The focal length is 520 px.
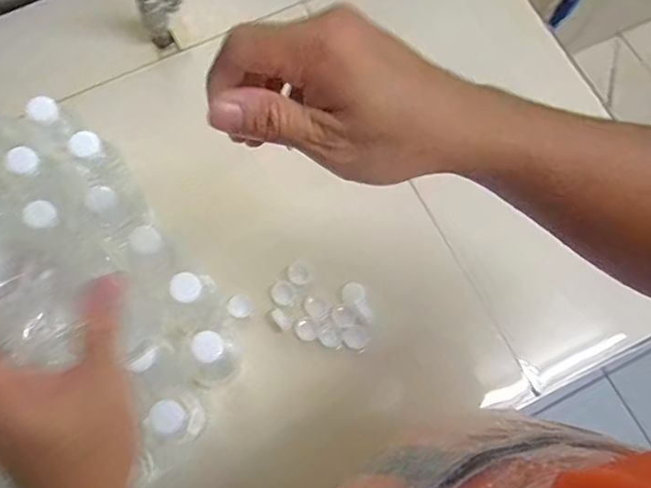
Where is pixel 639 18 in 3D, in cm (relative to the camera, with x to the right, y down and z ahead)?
(79.0, -57.1, 149.1)

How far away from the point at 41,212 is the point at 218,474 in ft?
1.192

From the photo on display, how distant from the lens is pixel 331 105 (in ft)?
0.827

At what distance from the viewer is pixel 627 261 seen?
1.078 feet

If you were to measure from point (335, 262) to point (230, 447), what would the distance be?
0.898 feet

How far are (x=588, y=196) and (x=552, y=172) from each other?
1.21 inches

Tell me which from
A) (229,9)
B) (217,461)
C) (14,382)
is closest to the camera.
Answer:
(14,382)

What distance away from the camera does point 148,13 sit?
2.154 ft

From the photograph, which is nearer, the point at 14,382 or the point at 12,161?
the point at 14,382

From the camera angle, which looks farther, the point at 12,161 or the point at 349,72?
the point at 12,161

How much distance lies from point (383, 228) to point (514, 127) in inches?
16.46

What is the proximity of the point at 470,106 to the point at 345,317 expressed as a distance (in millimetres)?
389

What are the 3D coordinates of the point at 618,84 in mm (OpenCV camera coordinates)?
(671, -366, 1342)

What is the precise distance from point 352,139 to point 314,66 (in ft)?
0.122

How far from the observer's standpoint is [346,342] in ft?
2.027

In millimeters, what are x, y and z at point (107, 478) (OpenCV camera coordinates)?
(-112, 120, 248)

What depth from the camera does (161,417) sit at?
0.404 metres

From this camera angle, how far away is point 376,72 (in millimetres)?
244

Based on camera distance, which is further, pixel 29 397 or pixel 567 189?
pixel 567 189

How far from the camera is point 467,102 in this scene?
27.2 centimetres

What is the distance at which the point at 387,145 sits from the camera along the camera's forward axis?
0.847ft

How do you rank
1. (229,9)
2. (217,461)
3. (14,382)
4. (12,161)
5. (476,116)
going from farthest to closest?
(229,9)
(217,461)
(12,161)
(476,116)
(14,382)

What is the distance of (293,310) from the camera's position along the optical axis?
621 millimetres
